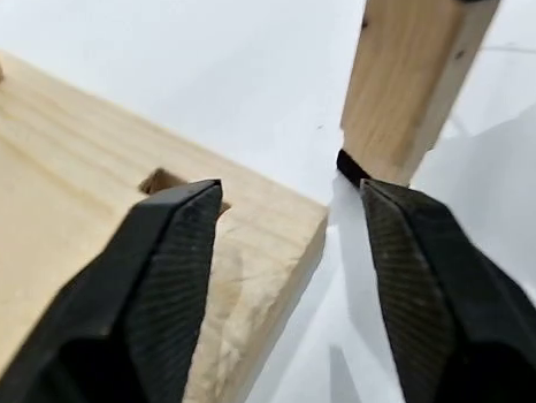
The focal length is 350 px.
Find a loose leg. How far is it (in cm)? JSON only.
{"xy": [419, 38], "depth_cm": 10.8}
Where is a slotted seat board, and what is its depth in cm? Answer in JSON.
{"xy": [14, 176], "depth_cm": 14.2}
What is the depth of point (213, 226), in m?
0.094
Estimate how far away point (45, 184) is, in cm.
13.9
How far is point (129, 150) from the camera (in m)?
0.151
